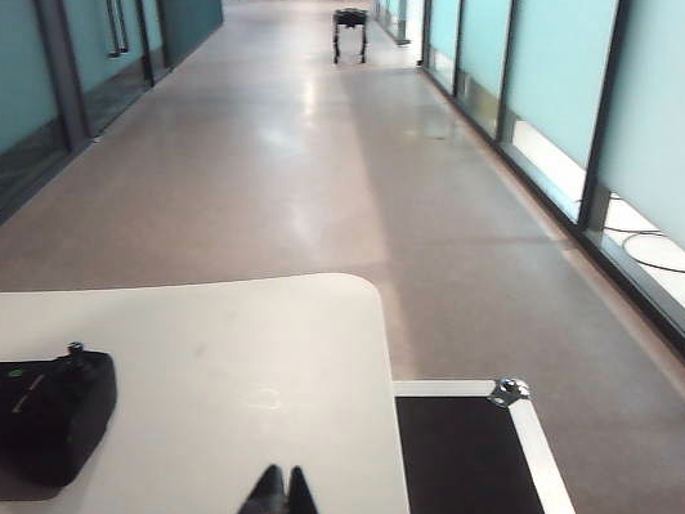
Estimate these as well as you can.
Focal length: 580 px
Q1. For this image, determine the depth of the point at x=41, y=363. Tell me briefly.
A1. Looks like 0.44 meters.

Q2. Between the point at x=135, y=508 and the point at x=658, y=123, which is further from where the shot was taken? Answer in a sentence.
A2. The point at x=658, y=123 is deeper.

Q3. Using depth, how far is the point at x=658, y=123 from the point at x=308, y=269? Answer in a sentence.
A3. I'd say 1.17 meters.

